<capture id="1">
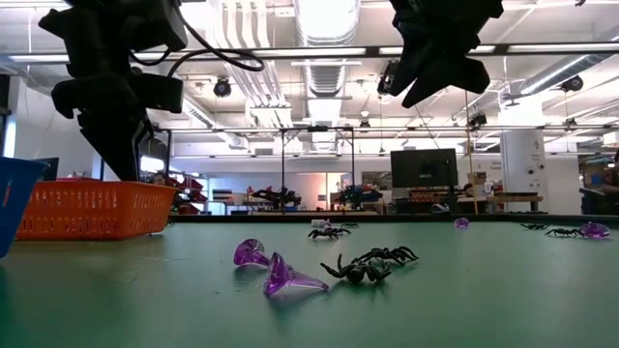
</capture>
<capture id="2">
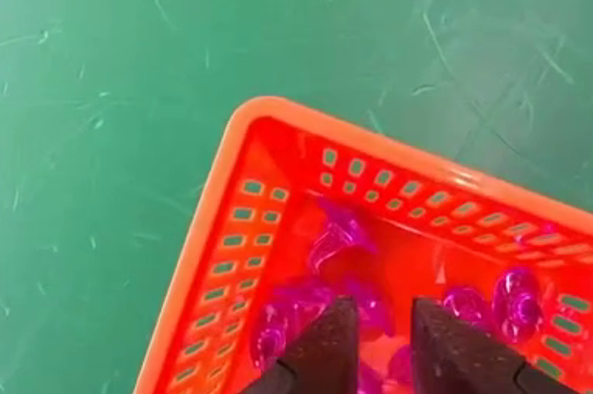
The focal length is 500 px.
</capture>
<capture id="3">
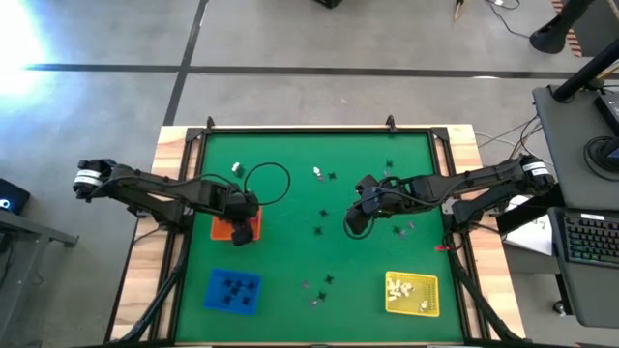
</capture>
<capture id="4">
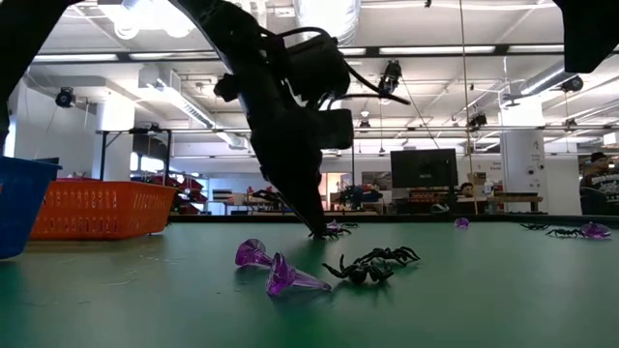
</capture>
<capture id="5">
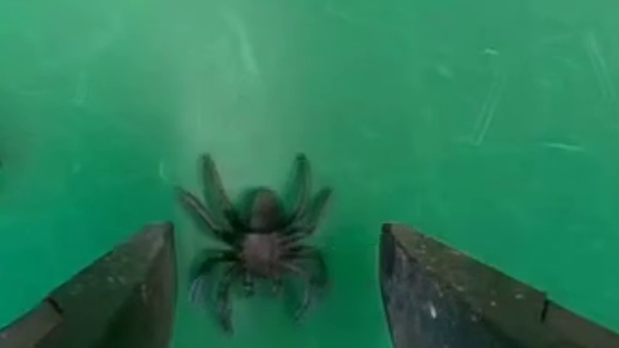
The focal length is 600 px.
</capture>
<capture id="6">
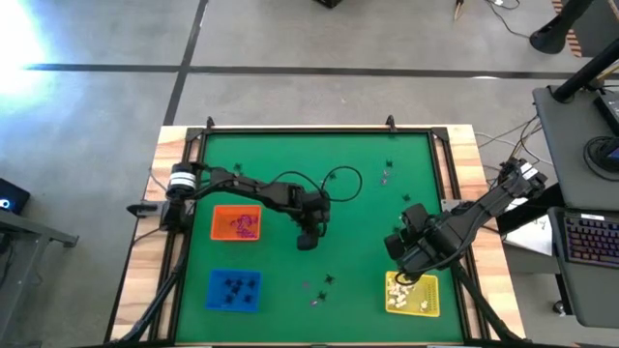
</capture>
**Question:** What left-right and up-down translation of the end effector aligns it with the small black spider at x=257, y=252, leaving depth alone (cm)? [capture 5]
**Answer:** To center the small black spider at x=257, y=252 on the tool axis, the gripper moves 0.4 centimeters left and 0.1 centimeters down.

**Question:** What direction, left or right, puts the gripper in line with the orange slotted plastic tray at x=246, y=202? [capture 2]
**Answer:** Relative to the end effector, the orange slotted plastic tray at x=246, y=202 falls on the left.

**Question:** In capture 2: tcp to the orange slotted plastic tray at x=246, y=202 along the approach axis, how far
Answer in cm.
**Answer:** The forward distance from the fingertips along the gripper's axis to the orange slotted plastic tray at x=246, y=202 is 1.8 centimeters.

